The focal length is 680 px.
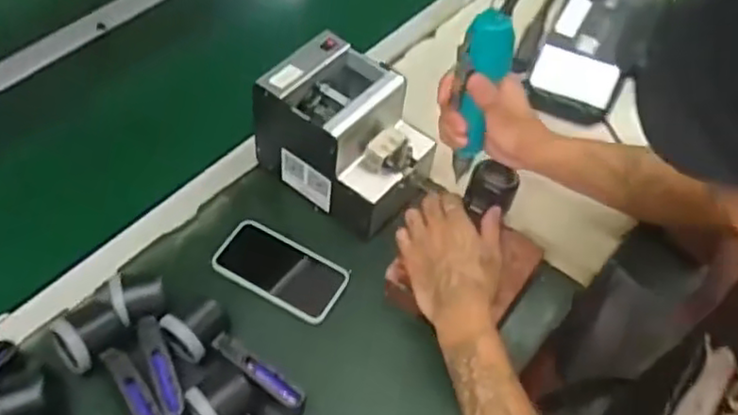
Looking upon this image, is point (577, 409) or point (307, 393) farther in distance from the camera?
point (577, 409)

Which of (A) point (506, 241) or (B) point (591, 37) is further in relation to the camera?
(A) point (506, 241)

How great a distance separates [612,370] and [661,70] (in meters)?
0.667

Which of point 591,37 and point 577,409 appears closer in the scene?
point 591,37

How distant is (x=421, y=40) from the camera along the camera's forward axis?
1008 mm

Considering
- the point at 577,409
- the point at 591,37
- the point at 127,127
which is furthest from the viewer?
the point at 127,127

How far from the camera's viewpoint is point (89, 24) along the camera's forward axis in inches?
38.45

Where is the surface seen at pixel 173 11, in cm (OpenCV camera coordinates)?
(-35.8, -35.8, 125.0)

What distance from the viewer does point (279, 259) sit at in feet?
4.132

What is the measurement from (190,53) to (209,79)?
0.251 feet

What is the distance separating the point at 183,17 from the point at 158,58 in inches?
3.72

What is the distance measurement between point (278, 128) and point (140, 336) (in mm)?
269

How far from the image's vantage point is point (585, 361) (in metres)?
0.951

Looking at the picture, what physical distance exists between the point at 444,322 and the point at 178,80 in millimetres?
845

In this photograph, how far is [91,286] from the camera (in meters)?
0.757

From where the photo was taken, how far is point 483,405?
2.078 ft

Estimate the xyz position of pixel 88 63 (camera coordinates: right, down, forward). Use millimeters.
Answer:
(-451, -231, 1097)

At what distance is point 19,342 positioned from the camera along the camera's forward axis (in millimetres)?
669

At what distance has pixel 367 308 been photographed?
2.490 feet

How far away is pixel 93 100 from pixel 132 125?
11.1 centimetres

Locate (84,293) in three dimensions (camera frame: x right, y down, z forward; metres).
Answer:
(-0.313, 0.095, 0.752)

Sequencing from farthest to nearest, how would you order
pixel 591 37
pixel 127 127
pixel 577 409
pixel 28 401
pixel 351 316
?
pixel 127 127, pixel 577 409, pixel 351 316, pixel 28 401, pixel 591 37

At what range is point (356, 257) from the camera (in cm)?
79.7
